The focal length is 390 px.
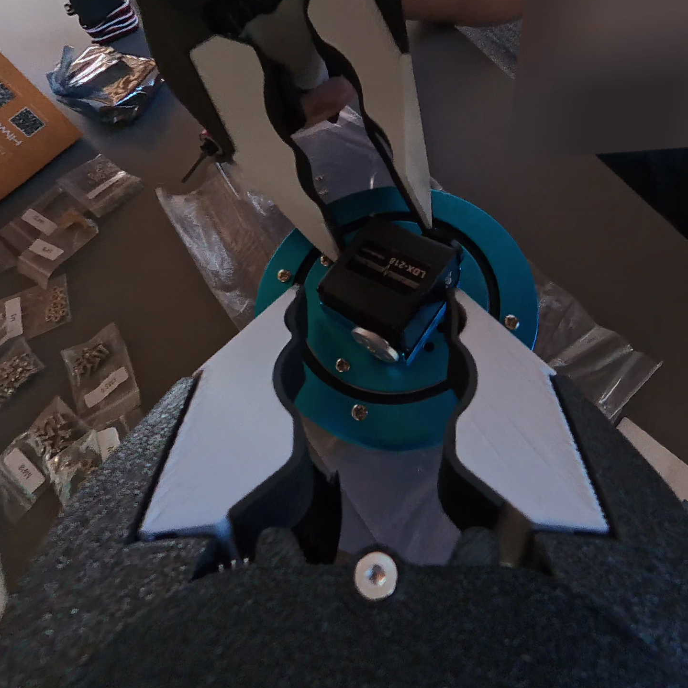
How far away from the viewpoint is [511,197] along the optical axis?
253mm

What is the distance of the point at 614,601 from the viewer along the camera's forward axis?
0.051 meters

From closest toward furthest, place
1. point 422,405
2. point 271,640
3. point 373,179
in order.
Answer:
point 271,640 < point 422,405 < point 373,179

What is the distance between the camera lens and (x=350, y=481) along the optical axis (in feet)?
0.701

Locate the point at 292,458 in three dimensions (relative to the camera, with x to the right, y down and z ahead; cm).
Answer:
(-0.9, 2.1, 7.4)

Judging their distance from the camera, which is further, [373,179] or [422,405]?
[373,179]

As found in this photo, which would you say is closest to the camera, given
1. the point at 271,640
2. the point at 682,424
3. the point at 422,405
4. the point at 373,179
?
the point at 271,640

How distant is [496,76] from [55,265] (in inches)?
14.35

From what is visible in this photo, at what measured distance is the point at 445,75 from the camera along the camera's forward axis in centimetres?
30.1

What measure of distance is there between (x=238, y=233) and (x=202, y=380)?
21.3 cm

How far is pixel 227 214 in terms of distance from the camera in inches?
11.42

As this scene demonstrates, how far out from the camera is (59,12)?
16.56 inches

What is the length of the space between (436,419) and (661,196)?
0.339m

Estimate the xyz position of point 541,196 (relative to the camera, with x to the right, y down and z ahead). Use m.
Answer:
(0.137, -0.103, 0.249)

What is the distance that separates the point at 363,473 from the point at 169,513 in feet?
0.516

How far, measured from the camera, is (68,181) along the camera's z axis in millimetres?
326

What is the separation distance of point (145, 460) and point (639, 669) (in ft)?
0.260

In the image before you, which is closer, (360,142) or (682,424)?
(682,424)

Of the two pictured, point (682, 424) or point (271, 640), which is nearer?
point (271, 640)

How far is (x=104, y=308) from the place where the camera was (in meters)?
0.281

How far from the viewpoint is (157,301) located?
0.276 metres

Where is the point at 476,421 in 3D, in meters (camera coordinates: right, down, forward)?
(0.028, 0.016, 0.078)

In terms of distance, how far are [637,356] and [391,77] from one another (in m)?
0.196
